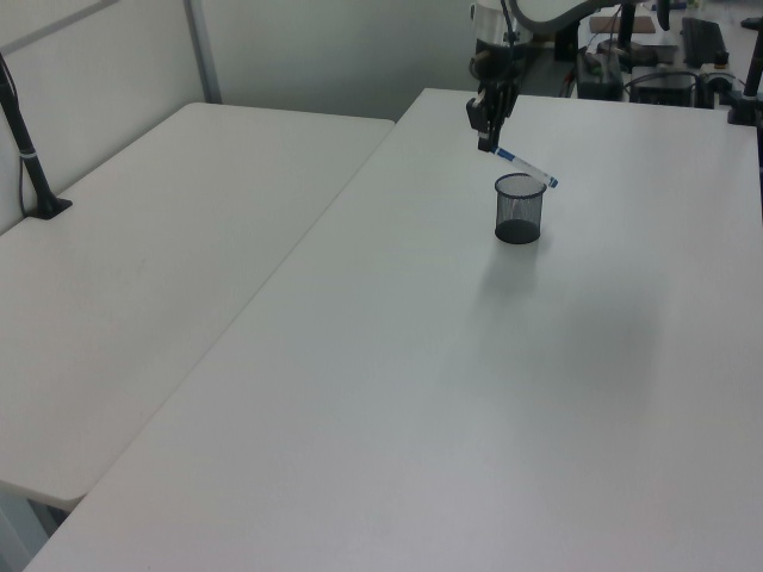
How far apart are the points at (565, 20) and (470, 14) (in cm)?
25.1
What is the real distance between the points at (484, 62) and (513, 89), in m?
0.110
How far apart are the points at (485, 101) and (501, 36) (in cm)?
10.4
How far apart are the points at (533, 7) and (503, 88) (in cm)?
22.9
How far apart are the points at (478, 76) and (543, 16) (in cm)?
20.0
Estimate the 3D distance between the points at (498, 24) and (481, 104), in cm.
12.1
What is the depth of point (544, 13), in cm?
90.5
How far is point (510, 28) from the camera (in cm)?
103.2
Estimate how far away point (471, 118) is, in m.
1.120
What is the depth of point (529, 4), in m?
0.905
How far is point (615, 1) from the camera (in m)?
0.874
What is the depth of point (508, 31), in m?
1.034
